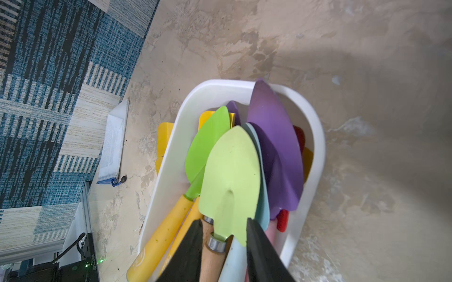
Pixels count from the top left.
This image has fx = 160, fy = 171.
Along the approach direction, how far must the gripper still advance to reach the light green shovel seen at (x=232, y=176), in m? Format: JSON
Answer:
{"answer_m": 0.056}
